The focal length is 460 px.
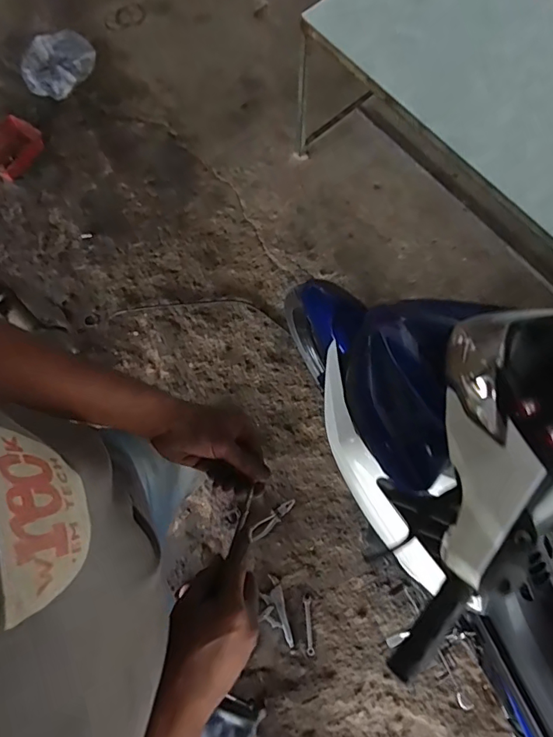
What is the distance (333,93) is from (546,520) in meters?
1.668

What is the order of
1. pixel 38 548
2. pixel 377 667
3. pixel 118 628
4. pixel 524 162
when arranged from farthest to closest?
pixel 377 667, pixel 524 162, pixel 118 628, pixel 38 548

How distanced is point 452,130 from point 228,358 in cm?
88.9

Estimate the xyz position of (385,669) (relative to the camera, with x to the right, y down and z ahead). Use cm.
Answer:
(30.7, 85.1, 130.1)

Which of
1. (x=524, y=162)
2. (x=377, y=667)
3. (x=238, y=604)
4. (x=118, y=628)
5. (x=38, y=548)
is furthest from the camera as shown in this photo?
(x=377, y=667)

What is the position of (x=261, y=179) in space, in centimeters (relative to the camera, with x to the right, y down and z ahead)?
(-5.5, -67.3, 164.2)

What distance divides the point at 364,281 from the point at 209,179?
26.41 inches

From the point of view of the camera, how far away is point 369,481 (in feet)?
2.607

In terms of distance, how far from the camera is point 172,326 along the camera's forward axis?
60.48 inches

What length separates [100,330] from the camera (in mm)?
1521

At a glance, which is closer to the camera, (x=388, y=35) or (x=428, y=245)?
(x=388, y=35)

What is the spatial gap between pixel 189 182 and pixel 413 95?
81.5 centimetres

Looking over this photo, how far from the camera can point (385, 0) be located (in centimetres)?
121.2

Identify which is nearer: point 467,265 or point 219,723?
point 219,723

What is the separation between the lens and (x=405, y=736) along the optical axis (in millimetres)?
1264

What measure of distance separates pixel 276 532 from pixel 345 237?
3.342 ft

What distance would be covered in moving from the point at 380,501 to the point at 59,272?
1.311 m

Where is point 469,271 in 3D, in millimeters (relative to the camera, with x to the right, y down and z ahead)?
(666, -334, 1587)

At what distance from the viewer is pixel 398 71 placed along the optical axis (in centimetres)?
118.4

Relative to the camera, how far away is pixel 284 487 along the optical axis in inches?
55.80

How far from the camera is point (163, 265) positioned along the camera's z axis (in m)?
1.592

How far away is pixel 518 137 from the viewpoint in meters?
1.113

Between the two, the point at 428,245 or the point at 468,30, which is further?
the point at 428,245
